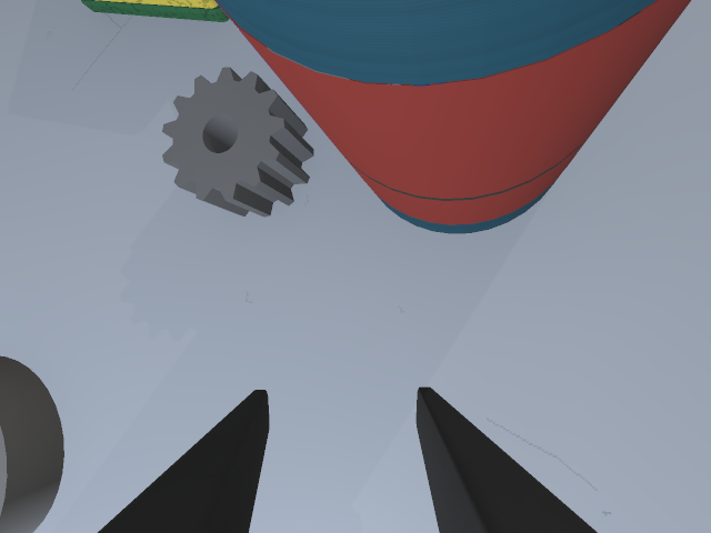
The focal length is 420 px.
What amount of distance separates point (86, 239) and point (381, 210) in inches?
4.26

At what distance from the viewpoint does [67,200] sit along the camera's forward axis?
0.156m

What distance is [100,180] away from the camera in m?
0.153

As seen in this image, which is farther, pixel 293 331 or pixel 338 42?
pixel 293 331

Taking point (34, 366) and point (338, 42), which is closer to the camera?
point (338, 42)

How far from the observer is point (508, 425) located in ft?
0.367

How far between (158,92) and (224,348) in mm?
93

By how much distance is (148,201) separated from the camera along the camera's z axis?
0.147 metres

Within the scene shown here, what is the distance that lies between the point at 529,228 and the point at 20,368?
177 millimetres

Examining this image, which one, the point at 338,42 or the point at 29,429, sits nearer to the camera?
the point at 338,42

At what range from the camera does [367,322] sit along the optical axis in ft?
0.406

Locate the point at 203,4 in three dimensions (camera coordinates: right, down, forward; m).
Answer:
(-0.049, -0.084, 0.136)

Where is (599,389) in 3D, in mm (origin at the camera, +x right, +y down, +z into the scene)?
(62, 31, 107)

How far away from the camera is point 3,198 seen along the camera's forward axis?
164 millimetres

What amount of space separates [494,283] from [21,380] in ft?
0.527

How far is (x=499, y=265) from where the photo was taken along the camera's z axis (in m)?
0.116

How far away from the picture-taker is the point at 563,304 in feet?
0.364
